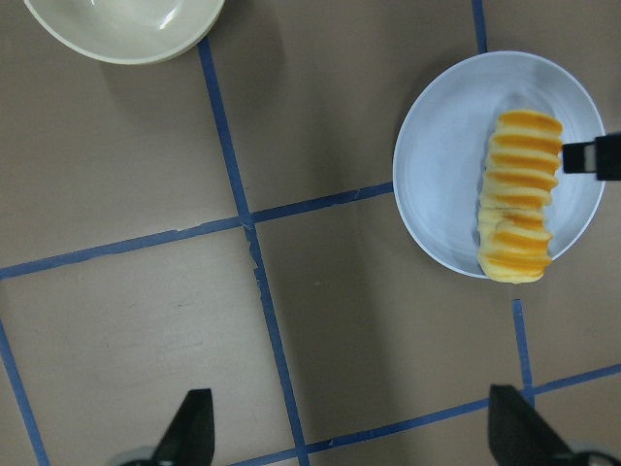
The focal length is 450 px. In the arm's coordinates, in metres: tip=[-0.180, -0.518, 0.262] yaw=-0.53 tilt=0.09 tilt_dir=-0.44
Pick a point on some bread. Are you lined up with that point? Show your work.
Bread: pixel (522, 160)
Spot straight below the gripper: (301, 266)
Gap right in the picture ≈ 0.188 m
Gap up in the picture ≈ 0.093 m
Picture right, in the arm's axes = (cos(yaw), sin(yaw)) = (cos(-0.53), sin(-0.53)) = (0.863, -0.506)
Picture up, in the arm's axes = (-sin(yaw), cos(yaw)) = (0.506, 0.863)
Move = gap right * picture right + gap up * picture up = 0.188 * (0.863, -0.506) + 0.093 * (0.506, 0.863) = (0.209, -0.015) m
Target = tip + move = (-0.180, -0.518) + (0.209, -0.015) = (0.029, -0.533) m
Distance to move = sqrt(0.209^2 + (-0.015)^2) = 0.210 m
Lined up (within 0.02 m)? 0.210 >= 0.02, so no
